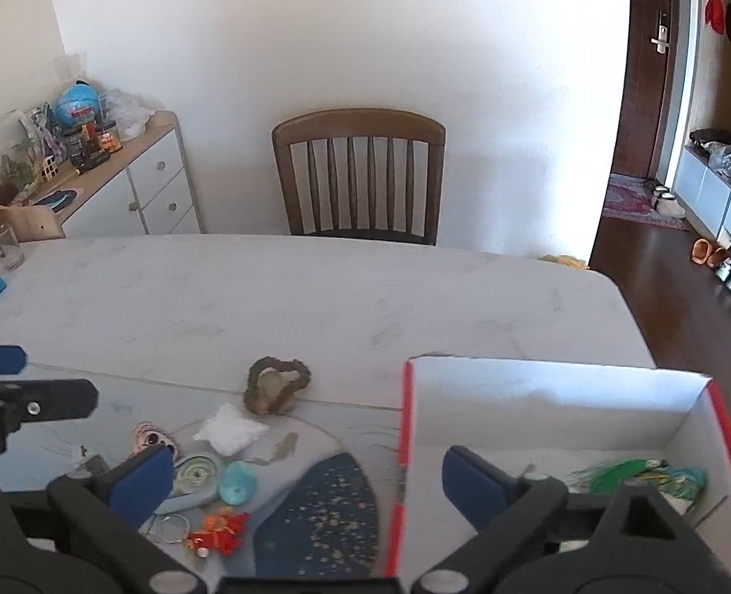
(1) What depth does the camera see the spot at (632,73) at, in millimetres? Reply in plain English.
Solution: The spot at (632,73) appears at a camera distance of 2288 millimetres.
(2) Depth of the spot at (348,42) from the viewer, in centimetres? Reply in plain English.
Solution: The spot at (348,42) has a depth from the camera of 107.8 centimetres.
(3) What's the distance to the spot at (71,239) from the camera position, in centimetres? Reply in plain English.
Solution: The spot at (71,239) is at a depth of 81.3 centimetres.
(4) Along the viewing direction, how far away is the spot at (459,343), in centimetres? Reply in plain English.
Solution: The spot at (459,343) has a depth from the camera of 51.0 centimetres.
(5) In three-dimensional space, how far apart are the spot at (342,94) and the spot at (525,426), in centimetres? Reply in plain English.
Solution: The distance from the spot at (342,94) to the spot at (525,426) is 105.7 centimetres.
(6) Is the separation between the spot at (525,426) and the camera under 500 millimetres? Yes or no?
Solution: yes
